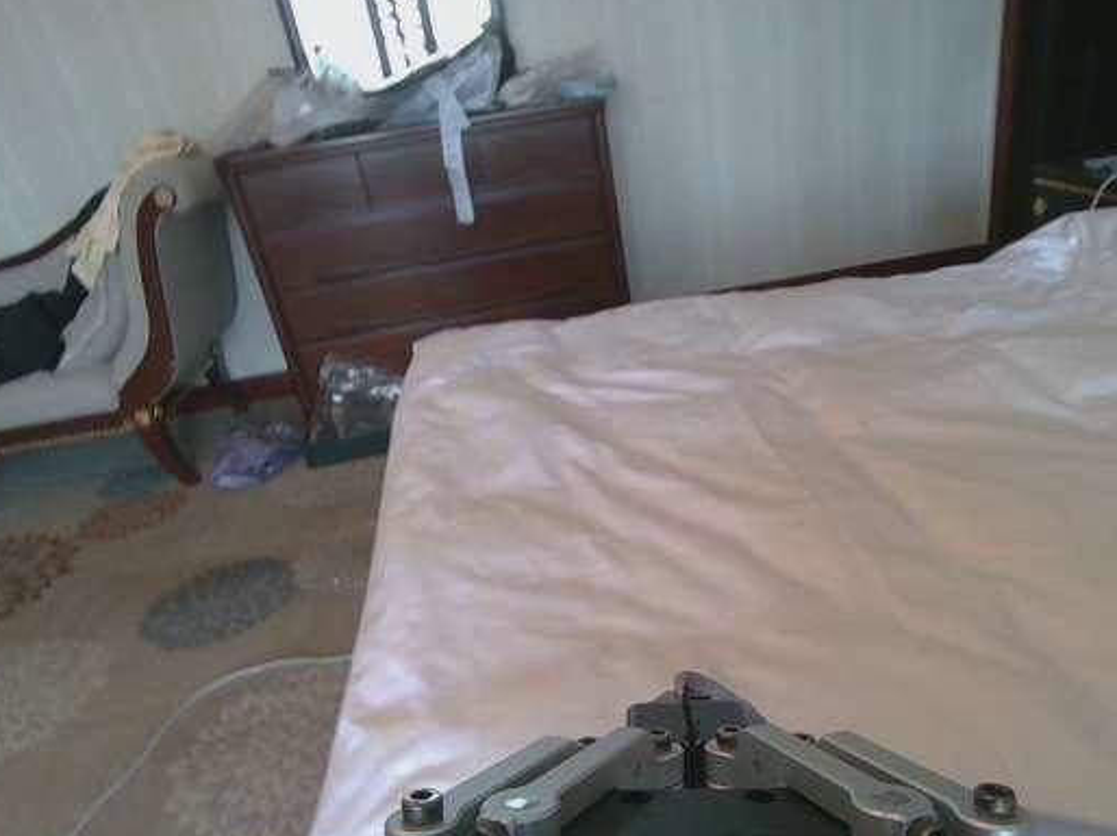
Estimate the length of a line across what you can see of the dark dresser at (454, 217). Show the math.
True size ≈ 115.5 cm
Edges: (264, 284), (608, 165)
Apparent size = √((608 - 264)² + (284 - 165)²) = 364 px
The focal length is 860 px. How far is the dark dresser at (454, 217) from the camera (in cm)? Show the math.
Depth = focal length × true size / apparent size = 860 × 115.5 / 364 = 272.9 cm
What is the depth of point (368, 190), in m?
2.617
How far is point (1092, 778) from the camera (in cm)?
50.5
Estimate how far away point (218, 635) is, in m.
1.912
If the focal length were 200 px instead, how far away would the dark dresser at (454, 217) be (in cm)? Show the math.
Depth = focal length × true size / apparent size = 200 × 115.5 / 364 = 63.5 cm
